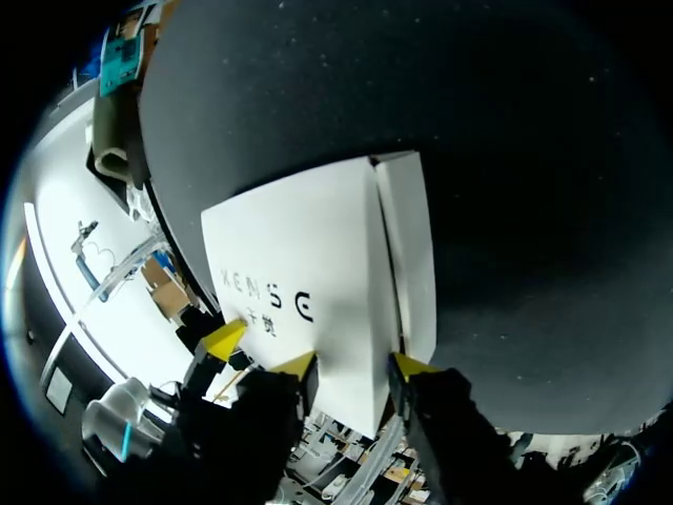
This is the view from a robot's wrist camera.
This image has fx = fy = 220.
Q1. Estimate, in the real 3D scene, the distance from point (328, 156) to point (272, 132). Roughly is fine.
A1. 5 cm.

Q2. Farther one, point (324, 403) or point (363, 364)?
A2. Point (324, 403).

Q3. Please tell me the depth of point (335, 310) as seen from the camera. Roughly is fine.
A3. 10 cm.

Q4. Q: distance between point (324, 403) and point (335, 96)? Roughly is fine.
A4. 20 cm.

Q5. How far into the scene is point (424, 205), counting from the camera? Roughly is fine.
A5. 10 cm.

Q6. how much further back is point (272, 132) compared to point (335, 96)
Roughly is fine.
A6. 3 cm.

